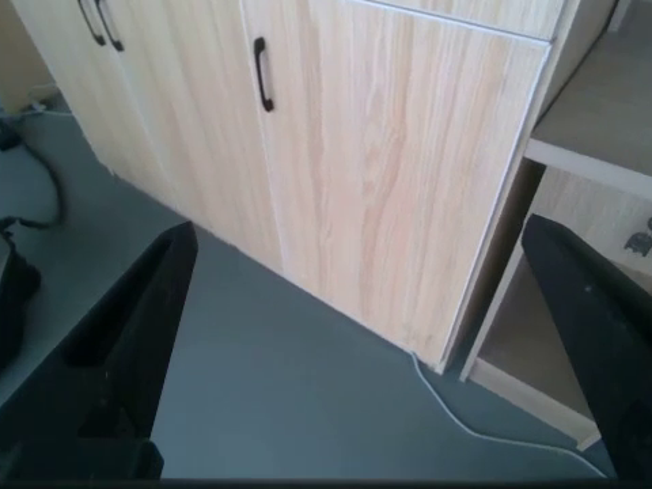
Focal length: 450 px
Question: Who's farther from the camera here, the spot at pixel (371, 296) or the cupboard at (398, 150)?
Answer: The spot at pixel (371, 296).

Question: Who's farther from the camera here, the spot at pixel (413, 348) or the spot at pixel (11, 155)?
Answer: The spot at pixel (11, 155).

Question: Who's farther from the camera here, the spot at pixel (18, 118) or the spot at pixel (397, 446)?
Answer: The spot at pixel (18, 118).

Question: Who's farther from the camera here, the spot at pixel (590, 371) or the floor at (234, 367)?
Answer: The floor at (234, 367).

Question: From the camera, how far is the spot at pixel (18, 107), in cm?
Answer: 150 centimeters.

